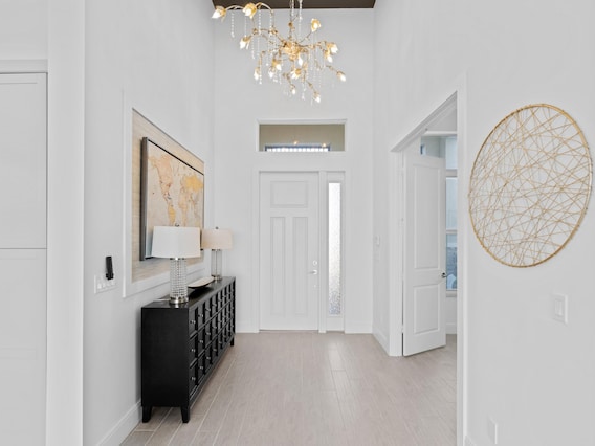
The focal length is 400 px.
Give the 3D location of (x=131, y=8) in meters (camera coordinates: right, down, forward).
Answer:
(-1.23, -1.59, 2.99)

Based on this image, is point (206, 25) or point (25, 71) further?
point (206, 25)

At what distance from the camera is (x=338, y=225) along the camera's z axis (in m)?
5.90

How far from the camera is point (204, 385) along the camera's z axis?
12.0 feet

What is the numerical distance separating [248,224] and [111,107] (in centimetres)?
331

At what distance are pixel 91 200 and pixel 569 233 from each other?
2.50 metres

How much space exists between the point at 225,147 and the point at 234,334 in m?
2.65

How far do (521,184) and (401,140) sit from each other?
238cm

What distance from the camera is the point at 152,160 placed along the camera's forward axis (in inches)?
130

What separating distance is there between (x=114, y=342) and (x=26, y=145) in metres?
1.37

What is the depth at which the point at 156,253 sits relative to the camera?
10.1 feet

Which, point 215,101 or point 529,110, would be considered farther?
point 215,101

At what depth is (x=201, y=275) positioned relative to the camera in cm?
515

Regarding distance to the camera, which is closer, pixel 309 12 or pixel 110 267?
pixel 110 267

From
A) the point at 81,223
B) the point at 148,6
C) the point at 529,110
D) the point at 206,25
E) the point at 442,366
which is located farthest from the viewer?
the point at 206,25

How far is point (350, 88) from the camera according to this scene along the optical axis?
5871mm

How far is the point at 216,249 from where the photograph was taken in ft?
16.4

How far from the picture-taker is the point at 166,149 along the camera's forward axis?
3.68 m

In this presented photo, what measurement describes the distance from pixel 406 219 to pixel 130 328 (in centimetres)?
313

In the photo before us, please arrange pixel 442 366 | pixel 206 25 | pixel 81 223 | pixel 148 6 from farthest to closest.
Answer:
pixel 206 25 > pixel 442 366 > pixel 148 6 > pixel 81 223

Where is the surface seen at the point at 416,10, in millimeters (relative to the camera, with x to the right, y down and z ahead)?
(1085, -1937, 3701)

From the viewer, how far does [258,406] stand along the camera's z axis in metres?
3.32

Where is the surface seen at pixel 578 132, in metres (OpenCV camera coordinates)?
(1.14, -0.37, 1.64)
